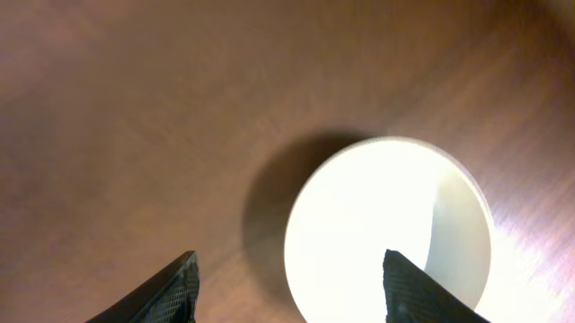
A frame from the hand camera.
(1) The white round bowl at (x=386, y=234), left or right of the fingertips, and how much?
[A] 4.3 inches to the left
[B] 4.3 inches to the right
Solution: B
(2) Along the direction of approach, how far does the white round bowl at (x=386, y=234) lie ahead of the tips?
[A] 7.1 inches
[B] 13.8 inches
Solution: A
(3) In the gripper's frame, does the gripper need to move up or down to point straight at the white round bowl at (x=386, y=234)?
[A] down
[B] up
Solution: A
